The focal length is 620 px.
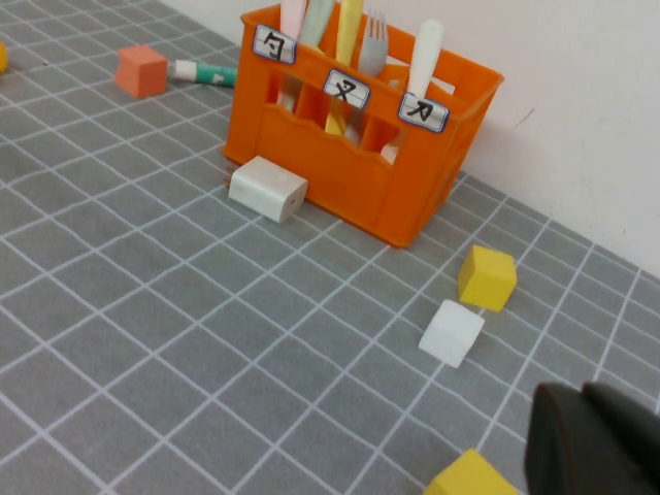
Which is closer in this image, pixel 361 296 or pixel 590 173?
pixel 361 296

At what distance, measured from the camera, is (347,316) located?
1.495 feet

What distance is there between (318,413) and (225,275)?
129 mm

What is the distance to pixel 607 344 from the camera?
0.509 meters

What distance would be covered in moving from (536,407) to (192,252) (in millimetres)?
379

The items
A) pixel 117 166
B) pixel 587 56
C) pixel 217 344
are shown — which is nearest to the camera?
pixel 217 344

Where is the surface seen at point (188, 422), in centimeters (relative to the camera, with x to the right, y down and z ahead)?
(-7.9, 9.1, 35.5)

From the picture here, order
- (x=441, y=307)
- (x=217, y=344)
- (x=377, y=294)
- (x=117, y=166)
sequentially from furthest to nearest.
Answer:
(x=117, y=166) → (x=377, y=294) → (x=441, y=307) → (x=217, y=344)

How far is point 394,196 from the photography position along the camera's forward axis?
515 millimetres

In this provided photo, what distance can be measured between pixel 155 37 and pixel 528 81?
0.413 metres

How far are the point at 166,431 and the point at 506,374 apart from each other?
0.242 meters

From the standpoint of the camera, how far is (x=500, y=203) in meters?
0.636

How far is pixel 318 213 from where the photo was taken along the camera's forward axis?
0.544 metres

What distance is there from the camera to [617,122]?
1.871 ft

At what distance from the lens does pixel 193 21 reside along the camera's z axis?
2.551 feet

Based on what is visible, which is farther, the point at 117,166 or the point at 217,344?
the point at 117,166

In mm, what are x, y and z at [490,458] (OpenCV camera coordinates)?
(101, 122, 391)

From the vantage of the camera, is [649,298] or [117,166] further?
[649,298]

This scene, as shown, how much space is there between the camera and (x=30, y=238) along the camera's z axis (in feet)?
1.420

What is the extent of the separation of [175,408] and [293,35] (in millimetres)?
317

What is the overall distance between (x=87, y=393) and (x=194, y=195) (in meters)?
0.211

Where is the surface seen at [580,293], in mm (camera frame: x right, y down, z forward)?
(221, 28, 553)

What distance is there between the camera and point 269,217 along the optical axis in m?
0.519
